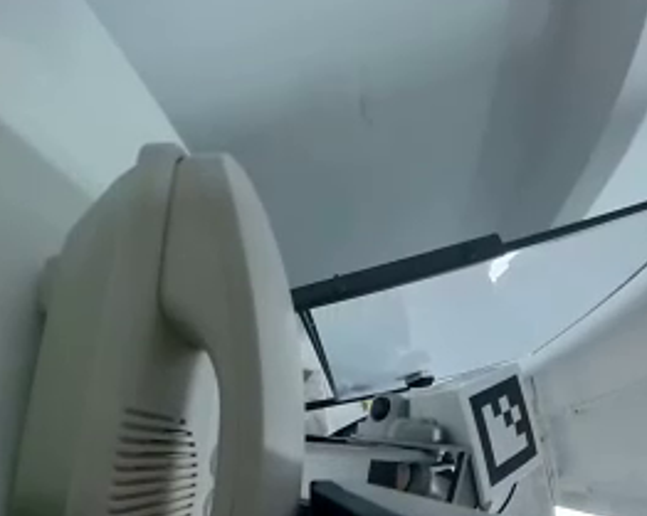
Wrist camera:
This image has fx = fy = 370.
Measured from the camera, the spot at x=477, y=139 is 83.7 centimetres away.
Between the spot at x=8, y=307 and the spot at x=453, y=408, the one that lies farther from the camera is the spot at x=453, y=408.
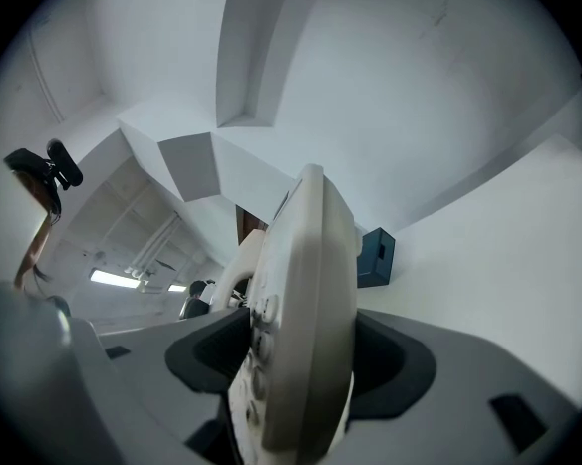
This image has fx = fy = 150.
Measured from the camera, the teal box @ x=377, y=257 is 34.0 centimetres away.
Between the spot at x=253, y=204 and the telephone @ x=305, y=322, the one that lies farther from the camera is the spot at x=253, y=204.
